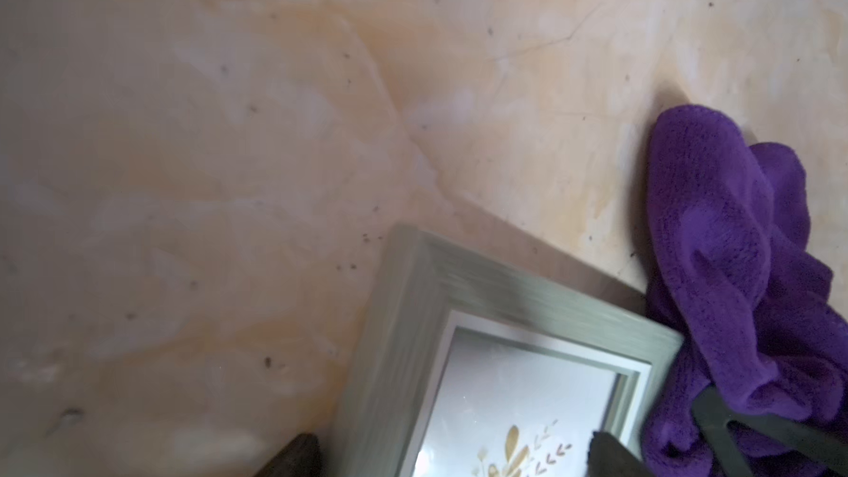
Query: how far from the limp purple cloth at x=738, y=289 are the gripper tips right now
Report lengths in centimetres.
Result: 13 centimeters
